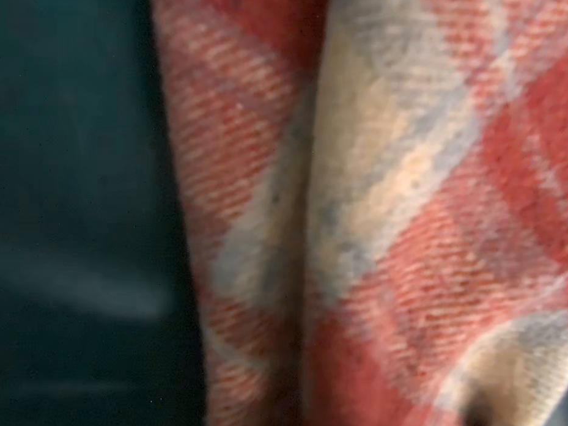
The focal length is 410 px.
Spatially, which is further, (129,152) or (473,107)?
(129,152)

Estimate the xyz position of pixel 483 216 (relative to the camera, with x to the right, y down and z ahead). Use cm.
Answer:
(3.5, 0.0, 6.7)

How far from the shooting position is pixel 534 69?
0.210 feet

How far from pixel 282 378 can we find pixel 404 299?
0.031 meters

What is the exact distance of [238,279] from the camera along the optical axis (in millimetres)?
80

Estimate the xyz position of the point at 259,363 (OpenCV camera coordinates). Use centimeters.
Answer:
(-0.4, 2.8, 8.2)

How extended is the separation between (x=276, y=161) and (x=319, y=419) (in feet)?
0.149

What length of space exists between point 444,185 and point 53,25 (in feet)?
0.224

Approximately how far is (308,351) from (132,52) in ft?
0.199

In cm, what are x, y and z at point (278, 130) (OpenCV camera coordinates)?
(0.0, -1.3, 7.6)

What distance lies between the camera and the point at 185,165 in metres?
0.082

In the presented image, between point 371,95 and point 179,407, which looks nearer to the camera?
point 371,95

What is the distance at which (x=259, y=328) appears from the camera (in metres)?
0.081

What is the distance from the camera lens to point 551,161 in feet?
0.223

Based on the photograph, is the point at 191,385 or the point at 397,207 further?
the point at 191,385

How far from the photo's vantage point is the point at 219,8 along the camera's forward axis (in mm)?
74

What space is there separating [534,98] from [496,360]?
48mm

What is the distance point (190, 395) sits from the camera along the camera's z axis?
9.9 cm

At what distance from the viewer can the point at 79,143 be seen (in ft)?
0.269

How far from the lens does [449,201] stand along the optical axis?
6.6 centimetres
